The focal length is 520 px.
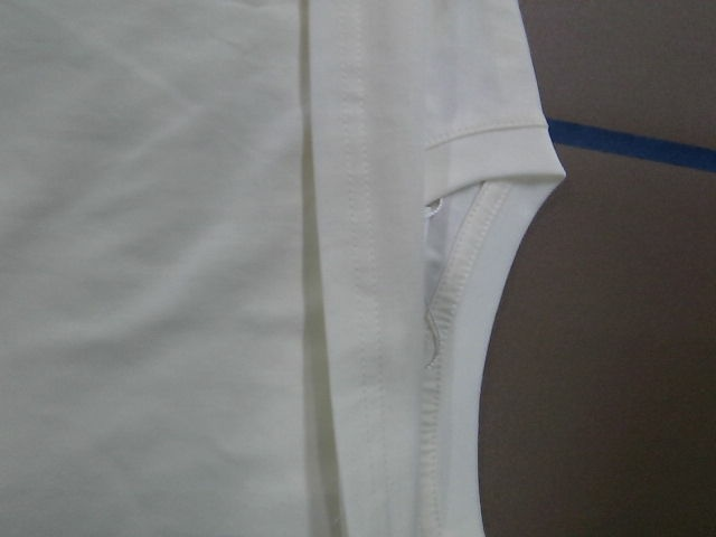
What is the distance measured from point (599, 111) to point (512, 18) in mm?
54

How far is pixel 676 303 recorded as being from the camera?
0.225m

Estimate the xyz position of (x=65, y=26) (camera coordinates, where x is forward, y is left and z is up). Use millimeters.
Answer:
(185, 106, 87)

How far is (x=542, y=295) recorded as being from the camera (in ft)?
0.707

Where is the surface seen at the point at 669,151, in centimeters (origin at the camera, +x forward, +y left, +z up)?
(22.5, -13.5, 5.0)

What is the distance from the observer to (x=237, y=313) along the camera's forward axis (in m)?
0.194

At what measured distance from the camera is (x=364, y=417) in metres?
0.194

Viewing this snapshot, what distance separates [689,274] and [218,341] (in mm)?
201

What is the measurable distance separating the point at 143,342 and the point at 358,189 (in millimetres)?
97

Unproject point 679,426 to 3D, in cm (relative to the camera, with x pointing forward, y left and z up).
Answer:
(22.4, -13.9, -7.0)

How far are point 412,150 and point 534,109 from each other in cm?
5.4

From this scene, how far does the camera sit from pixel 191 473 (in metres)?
0.190

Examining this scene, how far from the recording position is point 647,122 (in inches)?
8.81

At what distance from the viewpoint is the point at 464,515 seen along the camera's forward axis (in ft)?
0.677

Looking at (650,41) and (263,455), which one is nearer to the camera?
(263,455)

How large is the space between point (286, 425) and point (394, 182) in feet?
0.331

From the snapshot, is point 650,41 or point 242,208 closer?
point 242,208

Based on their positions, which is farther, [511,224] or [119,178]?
[511,224]

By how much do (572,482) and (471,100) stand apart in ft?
0.537

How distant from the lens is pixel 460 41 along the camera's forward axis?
20.6 cm

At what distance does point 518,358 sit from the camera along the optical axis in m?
0.214
